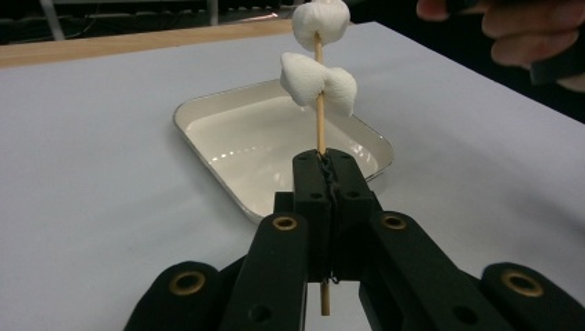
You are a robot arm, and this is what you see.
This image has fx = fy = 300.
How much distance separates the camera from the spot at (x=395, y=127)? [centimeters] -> 32.2cm.
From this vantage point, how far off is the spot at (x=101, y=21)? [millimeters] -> 1691mm.
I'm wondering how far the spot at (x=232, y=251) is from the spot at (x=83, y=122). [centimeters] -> 17.5cm.
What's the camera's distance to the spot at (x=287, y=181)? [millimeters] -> 236mm.
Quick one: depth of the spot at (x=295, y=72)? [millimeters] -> 133mm.
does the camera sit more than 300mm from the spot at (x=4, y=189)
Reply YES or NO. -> NO.
